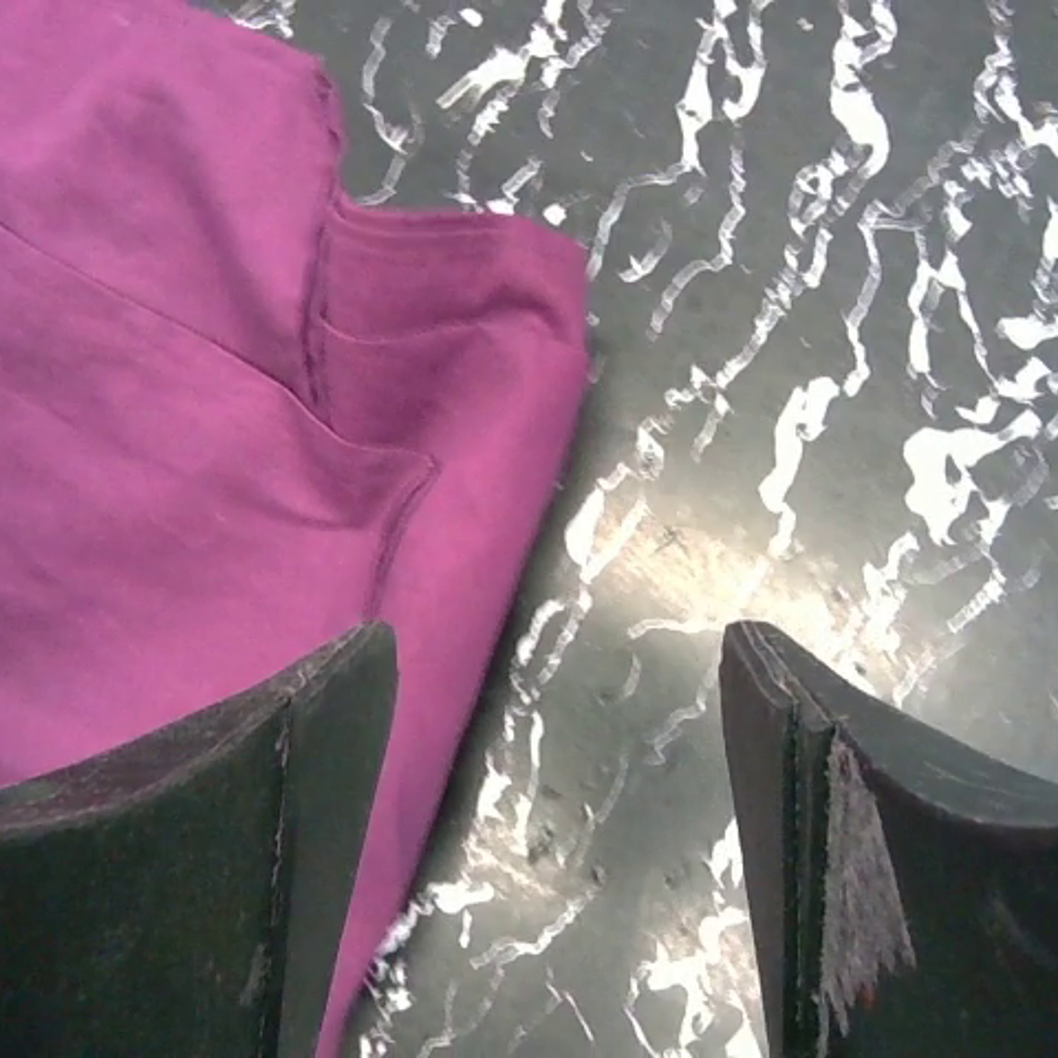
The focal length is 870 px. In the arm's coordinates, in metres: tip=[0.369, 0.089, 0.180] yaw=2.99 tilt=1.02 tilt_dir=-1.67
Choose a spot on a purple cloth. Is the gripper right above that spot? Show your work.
Purple cloth: pixel (228, 413)
Where the gripper would land: (610, 647)
Gap right in the picture ≈ -0.117 m
Gap up in the picture ≈ 0.072 m
Picture right, in the arm's axes = (cos(yaw), sin(yaw)) = (cos(2.99), sin(2.99)) = (-0.989, 0.151)
Picture up, in the arm's axes = (-sin(yaw), cos(yaw)) = (-0.151, -0.989)
Move = gap right * picture right + gap up * picture up = -0.117 * (-0.989, 0.151) + 0.072 * (-0.151, -0.989) = (0.105, -0.089) m
New position = tip + move = (0.369, 0.089) + (0.105, -0.089) = (0.474, 0.000) m
Distance to move = sqrt(0.105^2 + (-0.089)^2) = 0.138 m
Lined up (within 0.02 m)? 0.138 >= 0.02, so no
